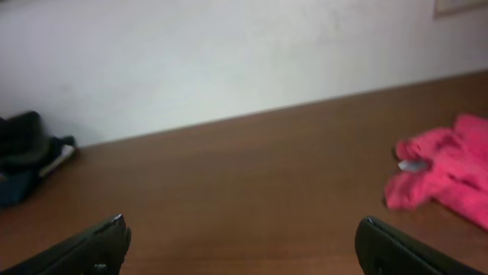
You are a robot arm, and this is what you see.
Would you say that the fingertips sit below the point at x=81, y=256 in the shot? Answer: no
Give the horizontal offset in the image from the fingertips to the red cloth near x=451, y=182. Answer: right by 22.6 cm
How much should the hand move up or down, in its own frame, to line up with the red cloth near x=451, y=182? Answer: down by 8.4 cm
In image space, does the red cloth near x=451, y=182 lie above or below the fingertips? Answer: above
